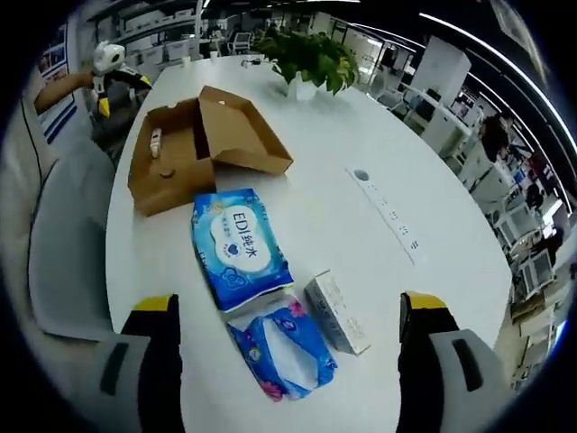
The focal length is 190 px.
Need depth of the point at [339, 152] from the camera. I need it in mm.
483 mm
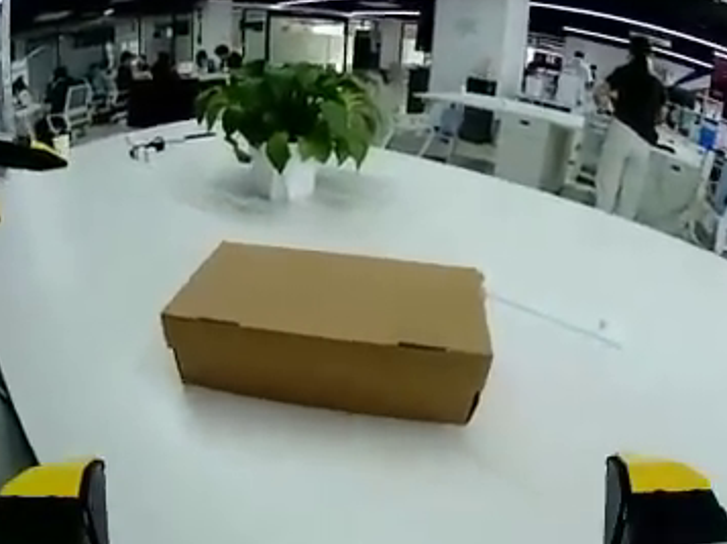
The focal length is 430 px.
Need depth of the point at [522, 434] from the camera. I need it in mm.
372 mm
